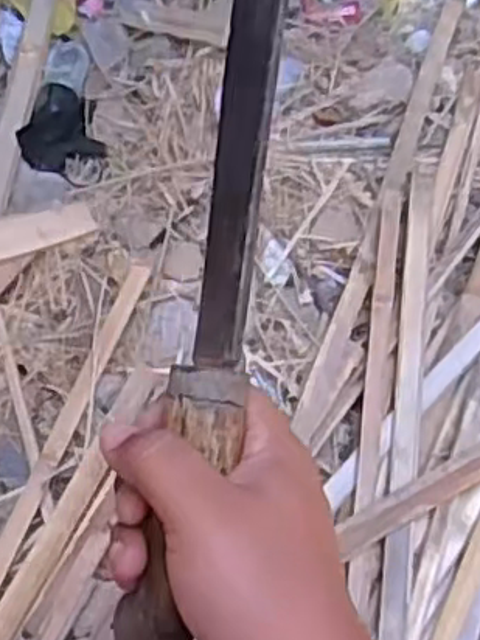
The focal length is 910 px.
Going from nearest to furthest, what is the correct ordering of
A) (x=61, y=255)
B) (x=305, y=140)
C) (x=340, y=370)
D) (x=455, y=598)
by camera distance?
(x=455, y=598) → (x=340, y=370) → (x=61, y=255) → (x=305, y=140)

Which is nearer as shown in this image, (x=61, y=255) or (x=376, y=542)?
(x=376, y=542)

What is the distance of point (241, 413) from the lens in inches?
13.60

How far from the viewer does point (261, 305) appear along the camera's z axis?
35.21 inches

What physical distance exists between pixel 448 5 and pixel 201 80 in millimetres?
316

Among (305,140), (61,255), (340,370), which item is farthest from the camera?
(305,140)

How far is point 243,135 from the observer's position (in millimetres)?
365

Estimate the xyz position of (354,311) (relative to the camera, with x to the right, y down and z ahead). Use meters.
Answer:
(0.108, -0.007, 0.876)

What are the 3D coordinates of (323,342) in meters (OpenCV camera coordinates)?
(0.078, 0.022, 0.861)

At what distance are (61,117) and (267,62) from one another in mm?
726

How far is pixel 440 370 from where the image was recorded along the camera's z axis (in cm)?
84.5

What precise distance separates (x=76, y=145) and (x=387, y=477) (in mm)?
517

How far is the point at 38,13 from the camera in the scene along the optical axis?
1119mm

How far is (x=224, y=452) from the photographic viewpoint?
336mm

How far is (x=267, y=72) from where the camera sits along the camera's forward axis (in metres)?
0.360

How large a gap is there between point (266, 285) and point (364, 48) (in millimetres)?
366

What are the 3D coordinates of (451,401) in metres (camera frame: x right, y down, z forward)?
(0.188, 0.074, 0.828)

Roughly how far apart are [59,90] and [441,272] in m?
0.485

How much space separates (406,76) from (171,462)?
841 mm

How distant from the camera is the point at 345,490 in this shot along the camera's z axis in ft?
2.558

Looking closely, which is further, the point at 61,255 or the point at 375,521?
the point at 61,255

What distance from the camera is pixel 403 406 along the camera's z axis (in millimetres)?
818

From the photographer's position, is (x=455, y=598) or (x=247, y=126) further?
(x=455, y=598)
